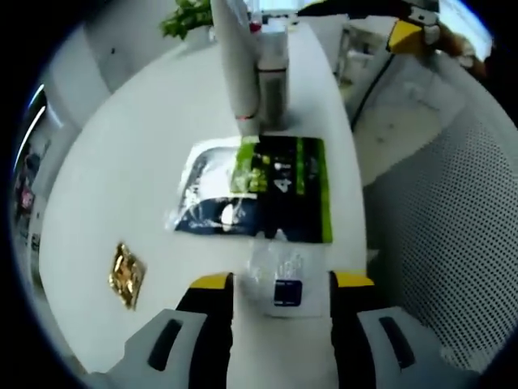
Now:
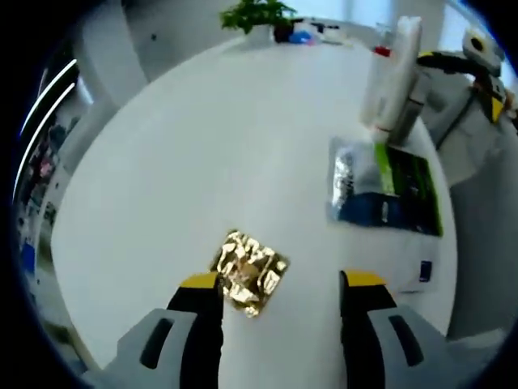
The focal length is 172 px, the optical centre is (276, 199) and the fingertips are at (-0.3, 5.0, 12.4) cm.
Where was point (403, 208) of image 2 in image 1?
[263, 210]
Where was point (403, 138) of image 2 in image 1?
[279, 120]
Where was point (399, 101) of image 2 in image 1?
[238, 78]
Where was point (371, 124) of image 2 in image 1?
[234, 114]
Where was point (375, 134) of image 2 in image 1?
[240, 124]
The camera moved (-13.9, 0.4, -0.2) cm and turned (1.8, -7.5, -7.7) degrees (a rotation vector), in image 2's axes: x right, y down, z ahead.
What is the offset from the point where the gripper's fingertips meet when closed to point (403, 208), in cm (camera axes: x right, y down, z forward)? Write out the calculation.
In image 1: (263, 210)
Lens distortion: too large to triangulate
Depth by eye ≈ 15.2 cm
Right of the camera ≈ 14.0 cm
Down from the camera ≈ 1.0 cm
From the fingertips = (right, down, depth) − fingertips = (14.0, 1.0, 15.2) − (-0.3, 5.0, 12.4) = (14.3, -4.0, 2.8) cm
Between the fingers? no
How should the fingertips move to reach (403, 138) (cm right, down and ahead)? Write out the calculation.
In image 1: (279, 120)
Lens distortion: too large to triangulate
Depth by eye ≈ 18.2 cm
Right of the camera ≈ 17.8 cm
Down from the camera ≈ -8.5 cm
From the fingertips = (right, down, depth) − fingertips = (17.8, -8.5, 18.2) − (-0.3, 5.0, 12.4) = (18.1, -13.5, 5.8) cm
Between the fingers? no
